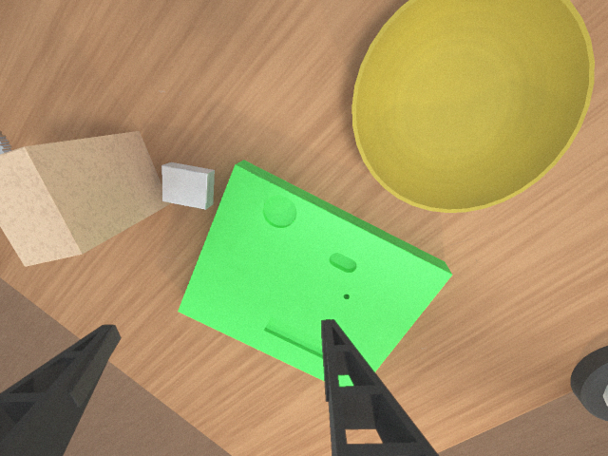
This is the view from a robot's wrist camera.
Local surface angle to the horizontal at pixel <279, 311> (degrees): 0°
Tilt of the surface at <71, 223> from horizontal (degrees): 89°
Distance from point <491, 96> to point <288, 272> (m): 0.23 m
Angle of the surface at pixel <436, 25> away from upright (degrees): 49°
